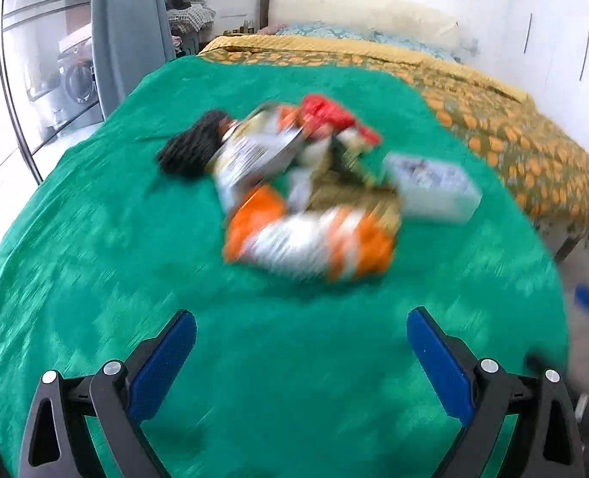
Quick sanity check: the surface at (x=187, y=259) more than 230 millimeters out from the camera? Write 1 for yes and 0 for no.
0
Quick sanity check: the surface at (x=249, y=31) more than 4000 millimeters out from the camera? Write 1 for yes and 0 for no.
0
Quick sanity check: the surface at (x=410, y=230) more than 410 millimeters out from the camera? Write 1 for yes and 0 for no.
0
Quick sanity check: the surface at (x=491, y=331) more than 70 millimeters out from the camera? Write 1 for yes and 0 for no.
1
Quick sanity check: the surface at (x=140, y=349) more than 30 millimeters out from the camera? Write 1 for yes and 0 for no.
1
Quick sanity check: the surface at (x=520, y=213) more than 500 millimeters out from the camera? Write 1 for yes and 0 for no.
0
